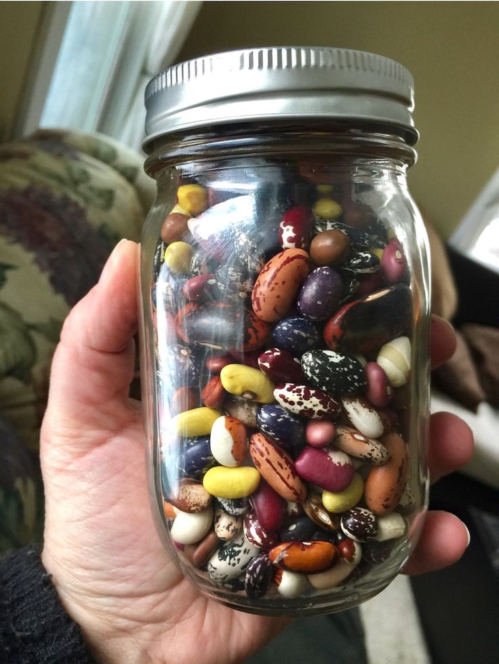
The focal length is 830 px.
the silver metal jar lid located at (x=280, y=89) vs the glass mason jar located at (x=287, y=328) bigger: the glass mason jar
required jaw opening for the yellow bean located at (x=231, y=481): 0.8 cm
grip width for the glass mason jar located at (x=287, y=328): 7.2 cm
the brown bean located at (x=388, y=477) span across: 0.9 cm
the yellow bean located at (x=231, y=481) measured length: 1.4 cm
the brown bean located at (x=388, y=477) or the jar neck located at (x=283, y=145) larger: the jar neck
